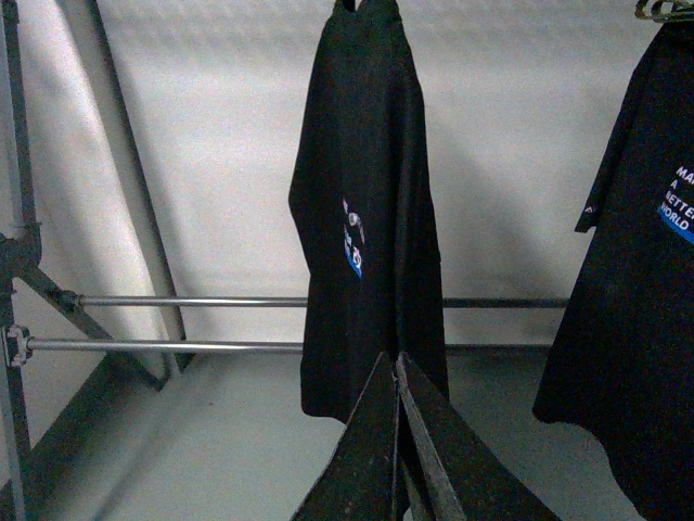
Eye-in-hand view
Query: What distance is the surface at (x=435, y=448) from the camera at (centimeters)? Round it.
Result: It's 7 centimeters away.
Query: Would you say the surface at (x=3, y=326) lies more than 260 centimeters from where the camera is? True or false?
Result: false
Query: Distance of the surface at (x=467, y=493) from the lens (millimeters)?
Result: Roughly 60 millimeters.
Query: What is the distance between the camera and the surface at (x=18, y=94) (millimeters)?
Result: 1024 millimeters, roughly.
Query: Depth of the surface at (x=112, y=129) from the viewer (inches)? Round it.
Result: I'd say 46 inches.
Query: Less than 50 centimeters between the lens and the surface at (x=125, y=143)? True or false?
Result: false
